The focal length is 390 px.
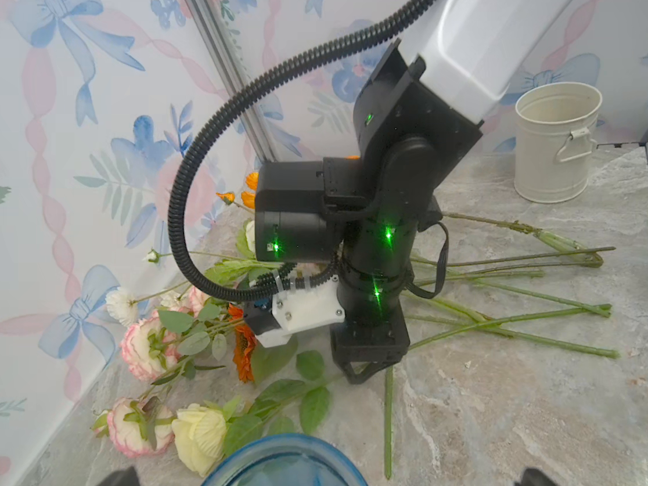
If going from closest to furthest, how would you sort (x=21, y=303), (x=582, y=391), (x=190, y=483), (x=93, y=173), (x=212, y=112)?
(x=582, y=391), (x=190, y=483), (x=21, y=303), (x=93, y=173), (x=212, y=112)

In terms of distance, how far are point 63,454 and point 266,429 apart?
0.299 m

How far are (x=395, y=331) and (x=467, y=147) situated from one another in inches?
6.46

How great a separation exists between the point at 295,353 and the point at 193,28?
24.41 inches

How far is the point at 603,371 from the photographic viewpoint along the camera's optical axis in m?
0.371

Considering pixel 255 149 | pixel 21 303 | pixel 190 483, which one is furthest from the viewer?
pixel 255 149

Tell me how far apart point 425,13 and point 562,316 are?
0.338 m

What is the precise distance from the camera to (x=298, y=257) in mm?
298

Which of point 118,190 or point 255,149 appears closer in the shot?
point 118,190

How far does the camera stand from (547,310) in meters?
0.433

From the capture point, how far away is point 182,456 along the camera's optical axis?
414mm

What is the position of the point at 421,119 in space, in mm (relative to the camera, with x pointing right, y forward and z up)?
(58, 235, 67)

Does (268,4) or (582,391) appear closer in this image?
(582,391)

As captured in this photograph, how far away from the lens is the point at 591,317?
41.1 cm

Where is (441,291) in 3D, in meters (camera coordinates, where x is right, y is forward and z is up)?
(0.150, 0.497, -0.059)

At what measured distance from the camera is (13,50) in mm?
527

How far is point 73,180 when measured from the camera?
591mm

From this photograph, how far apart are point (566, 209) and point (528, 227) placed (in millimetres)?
81

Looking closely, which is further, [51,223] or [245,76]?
[245,76]

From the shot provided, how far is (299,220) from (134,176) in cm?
50.5

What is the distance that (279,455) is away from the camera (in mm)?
192

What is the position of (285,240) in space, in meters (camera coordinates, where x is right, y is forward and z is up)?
(-0.028, 0.288, 0.001)

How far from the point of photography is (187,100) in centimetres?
76.8
